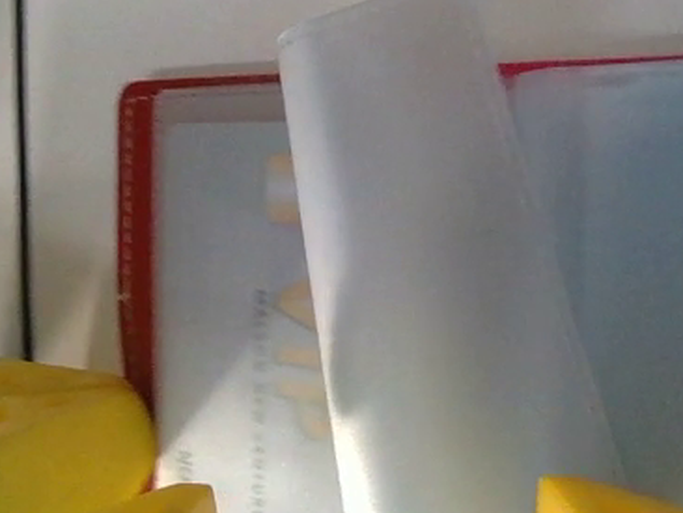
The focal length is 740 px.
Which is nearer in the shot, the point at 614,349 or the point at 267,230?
the point at 614,349

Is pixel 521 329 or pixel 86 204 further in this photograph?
pixel 86 204

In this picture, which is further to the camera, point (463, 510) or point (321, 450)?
point (321, 450)

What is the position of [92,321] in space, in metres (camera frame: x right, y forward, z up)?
(-0.052, 0.153, -0.013)

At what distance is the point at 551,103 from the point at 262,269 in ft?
0.179

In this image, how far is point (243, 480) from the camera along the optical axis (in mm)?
130

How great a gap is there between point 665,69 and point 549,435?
0.051m

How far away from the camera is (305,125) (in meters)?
0.106

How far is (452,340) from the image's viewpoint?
0.100m

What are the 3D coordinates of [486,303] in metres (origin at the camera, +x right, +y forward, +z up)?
(0.020, 0.099, -0.006)

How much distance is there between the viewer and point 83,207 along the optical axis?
0.502 ft

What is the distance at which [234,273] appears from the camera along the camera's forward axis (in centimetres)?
13.1

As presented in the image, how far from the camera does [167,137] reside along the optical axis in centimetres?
13.9

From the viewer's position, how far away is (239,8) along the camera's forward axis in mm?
130

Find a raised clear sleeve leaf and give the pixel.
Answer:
(432,357)

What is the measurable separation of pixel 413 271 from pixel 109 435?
66mm

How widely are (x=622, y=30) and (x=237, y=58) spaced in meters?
0.065

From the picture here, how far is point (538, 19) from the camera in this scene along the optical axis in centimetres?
10.4
